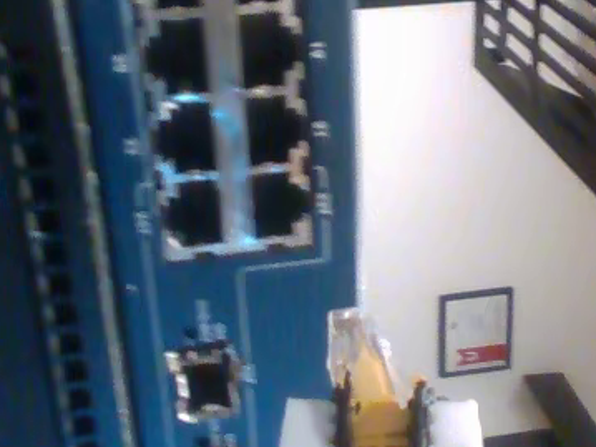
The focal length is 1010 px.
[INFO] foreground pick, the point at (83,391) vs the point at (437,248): point at (83,391)
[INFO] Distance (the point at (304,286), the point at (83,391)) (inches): 1.7
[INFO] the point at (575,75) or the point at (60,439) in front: point at (60,439)
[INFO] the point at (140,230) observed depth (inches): 6.9
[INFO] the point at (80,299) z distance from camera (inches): 6.7
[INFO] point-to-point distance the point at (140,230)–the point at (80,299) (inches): 0.6
